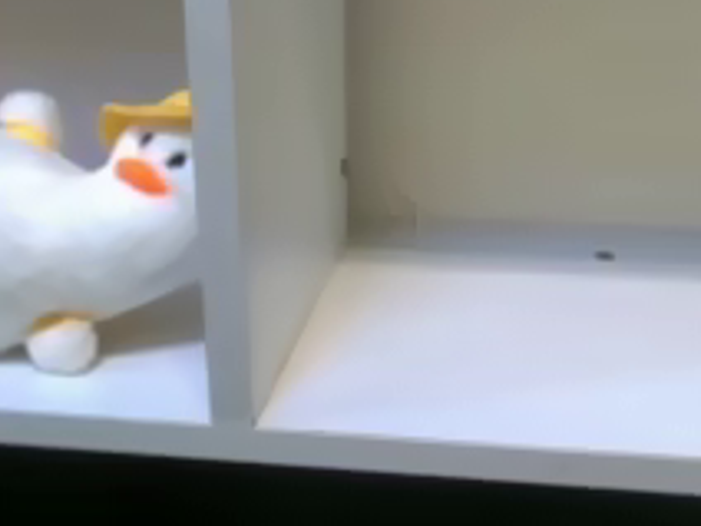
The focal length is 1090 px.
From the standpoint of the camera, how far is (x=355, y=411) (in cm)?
33.1

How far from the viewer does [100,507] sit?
17.43 inches

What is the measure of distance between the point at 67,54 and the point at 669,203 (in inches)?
10.43

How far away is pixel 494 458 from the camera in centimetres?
31.1

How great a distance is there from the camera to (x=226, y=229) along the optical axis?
0.304 metres

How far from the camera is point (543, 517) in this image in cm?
42.6

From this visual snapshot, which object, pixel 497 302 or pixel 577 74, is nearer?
pixel 497 302

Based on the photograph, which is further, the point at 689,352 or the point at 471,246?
the point at 471,246

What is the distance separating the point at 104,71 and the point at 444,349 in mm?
198

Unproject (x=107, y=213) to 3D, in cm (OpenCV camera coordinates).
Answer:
(-7.6, -1.5, 34.4)

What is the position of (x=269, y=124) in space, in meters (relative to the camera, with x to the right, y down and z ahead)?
(-0.024, -0.041, 0.333)

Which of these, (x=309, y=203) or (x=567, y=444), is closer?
(x=567, y=444)

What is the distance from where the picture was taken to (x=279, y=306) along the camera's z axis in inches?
13.88

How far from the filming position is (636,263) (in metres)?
0.450

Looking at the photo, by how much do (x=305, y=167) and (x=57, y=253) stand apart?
0.091 m

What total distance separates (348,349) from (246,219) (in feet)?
0.268

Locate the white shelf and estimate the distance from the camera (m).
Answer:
(279, 183), 0.349 m

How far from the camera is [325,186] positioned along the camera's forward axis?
428mm
